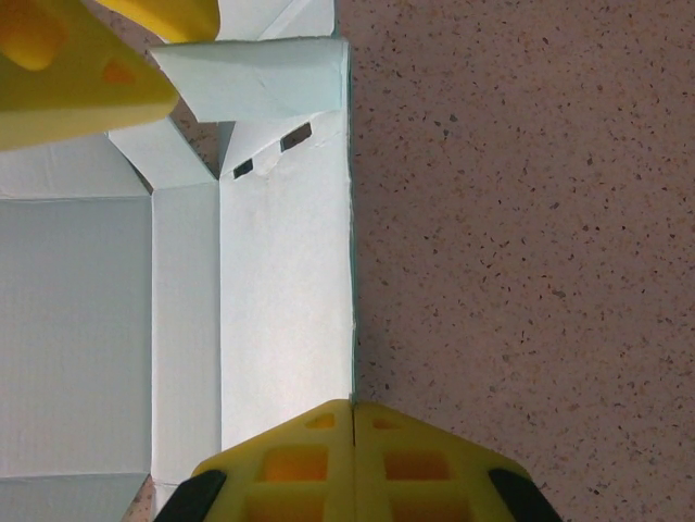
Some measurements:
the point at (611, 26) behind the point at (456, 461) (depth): 17.0 centimetres
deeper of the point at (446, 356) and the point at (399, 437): The point at (446, 356)
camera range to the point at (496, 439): 21.7 centimetres
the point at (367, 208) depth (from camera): 22.4 centimetres
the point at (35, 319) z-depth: 21.0 centimetres
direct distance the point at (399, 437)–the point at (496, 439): 17.0 centimetres
